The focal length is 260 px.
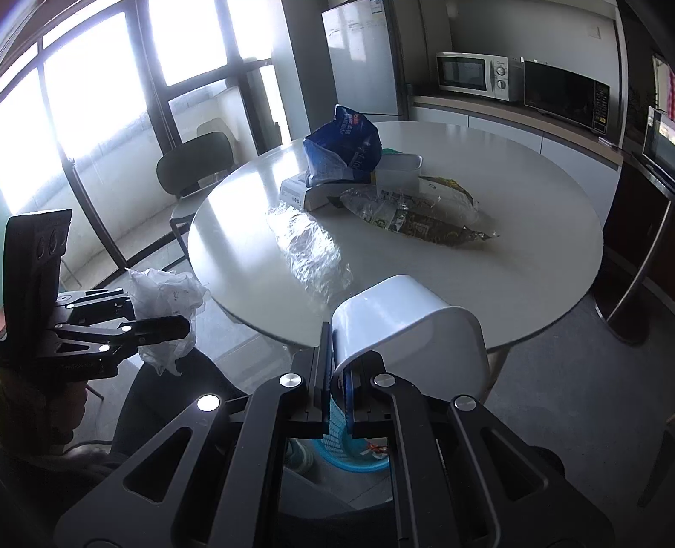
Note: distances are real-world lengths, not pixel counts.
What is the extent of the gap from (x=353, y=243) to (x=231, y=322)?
1.10m

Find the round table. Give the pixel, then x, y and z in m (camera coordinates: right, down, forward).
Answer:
[528,270], at (0.198, -0.002, 0.220)

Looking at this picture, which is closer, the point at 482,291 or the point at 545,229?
the point at 482,291

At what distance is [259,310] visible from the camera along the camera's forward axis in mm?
242

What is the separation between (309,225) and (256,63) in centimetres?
212.6

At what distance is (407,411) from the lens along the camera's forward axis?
0.07m

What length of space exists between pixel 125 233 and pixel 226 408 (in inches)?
123.53

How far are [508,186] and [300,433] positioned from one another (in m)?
0.45

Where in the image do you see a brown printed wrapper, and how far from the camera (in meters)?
[422, 215], 0.278 meters

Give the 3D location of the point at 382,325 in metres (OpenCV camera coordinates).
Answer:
(0.018, 0.020, 0.101)

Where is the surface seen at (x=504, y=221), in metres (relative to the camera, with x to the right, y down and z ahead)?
(0.216, -0.066, 0.284)

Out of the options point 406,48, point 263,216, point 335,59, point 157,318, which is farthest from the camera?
point 335,59

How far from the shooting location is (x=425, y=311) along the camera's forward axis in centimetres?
9.7

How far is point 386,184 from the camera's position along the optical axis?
305mm

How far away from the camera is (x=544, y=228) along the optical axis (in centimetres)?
26.1

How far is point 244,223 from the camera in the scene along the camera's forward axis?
374 mm

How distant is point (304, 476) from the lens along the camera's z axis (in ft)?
2.19

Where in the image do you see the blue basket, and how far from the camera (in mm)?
[357, 458], 685 mm

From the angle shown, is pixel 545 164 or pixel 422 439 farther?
pixel 545 164

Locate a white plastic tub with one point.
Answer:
(405,329)

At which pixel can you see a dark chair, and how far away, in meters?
(196, 162), 1.314 meters

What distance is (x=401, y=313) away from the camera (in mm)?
102
